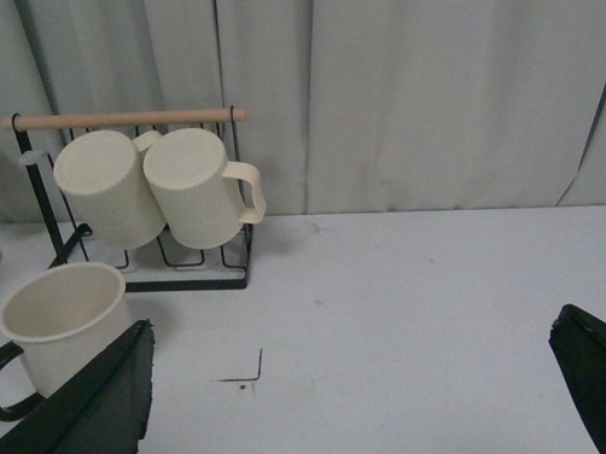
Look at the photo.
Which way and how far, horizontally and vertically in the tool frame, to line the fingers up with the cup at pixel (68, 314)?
left 21.0 centimeters and down 21.8 centimeters

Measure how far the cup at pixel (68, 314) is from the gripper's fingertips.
39.0 centimeters

